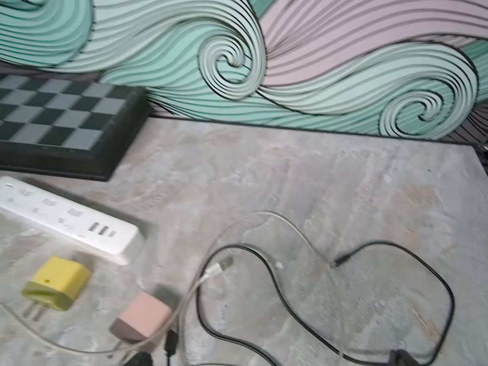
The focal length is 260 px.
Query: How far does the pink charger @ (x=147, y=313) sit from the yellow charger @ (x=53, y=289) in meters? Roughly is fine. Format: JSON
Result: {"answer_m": 0.10}
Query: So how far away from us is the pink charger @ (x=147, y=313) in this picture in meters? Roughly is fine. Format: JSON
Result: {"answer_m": 0.26}
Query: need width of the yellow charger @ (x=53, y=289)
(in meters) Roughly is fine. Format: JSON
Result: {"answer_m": 0.05}
